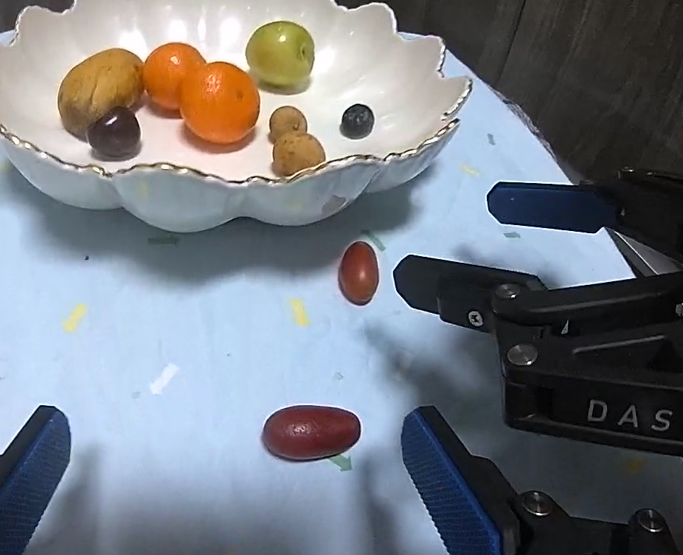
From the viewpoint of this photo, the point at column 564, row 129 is 432 mm away.
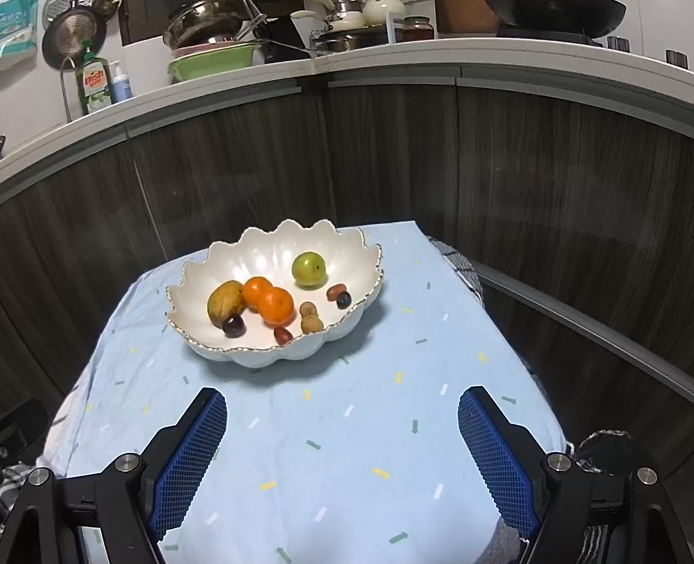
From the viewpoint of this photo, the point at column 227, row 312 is 430 mm away.
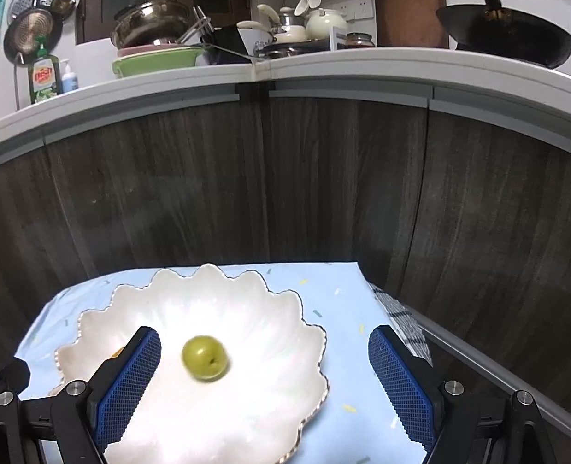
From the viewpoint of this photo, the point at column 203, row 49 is 691 mm away.
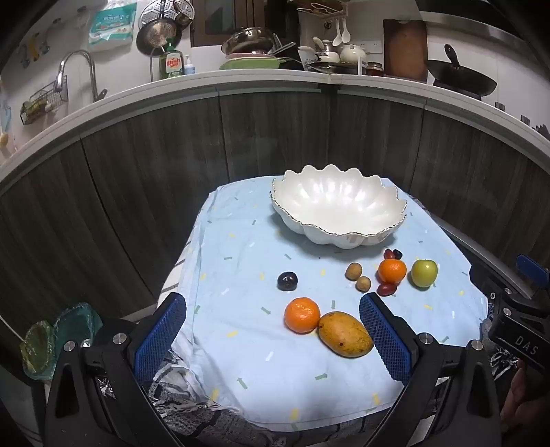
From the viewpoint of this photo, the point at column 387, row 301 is 270 mm away.
